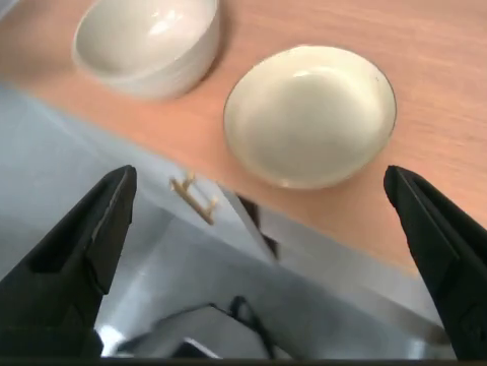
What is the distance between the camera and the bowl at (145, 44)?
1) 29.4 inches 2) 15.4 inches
2
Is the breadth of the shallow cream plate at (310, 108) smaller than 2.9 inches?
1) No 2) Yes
1
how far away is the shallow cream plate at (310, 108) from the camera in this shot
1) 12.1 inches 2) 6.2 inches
1
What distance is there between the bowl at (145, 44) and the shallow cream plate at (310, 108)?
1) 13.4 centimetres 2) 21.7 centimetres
2
